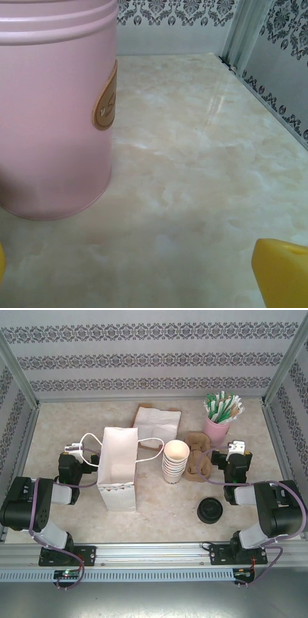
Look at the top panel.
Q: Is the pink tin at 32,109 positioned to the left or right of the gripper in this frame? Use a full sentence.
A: In this image, the pink tin at 32,109 sits on the gripper's left.
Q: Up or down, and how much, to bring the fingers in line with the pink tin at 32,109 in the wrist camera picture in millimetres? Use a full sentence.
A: For the arm to point straight at the pink tin at 32,109, its up/down shift in the gripper's own frame is 39 mm up.
